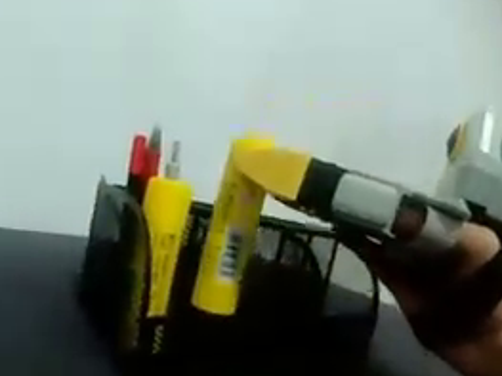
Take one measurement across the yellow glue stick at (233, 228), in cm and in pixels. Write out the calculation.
Physical size ≈ 11.1 cm
Edge pixels: (212, 313), (256, 137)
Size in the image = √((256 − 212)² + (313 − 137)²) = 181 px
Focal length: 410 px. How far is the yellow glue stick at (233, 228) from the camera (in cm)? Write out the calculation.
Distance from the camera = focal length × physical size / size in the image = 410 × 11.1 / 181 = 25.1 cm
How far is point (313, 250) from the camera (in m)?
0.376
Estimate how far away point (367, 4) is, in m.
0.861
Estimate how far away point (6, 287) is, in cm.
27.6
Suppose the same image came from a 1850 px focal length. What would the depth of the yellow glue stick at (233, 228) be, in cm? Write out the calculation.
Distance from the camera = focal length × physical size / size in the image = 1850 × 11.1 / 181 = 113.5 cm
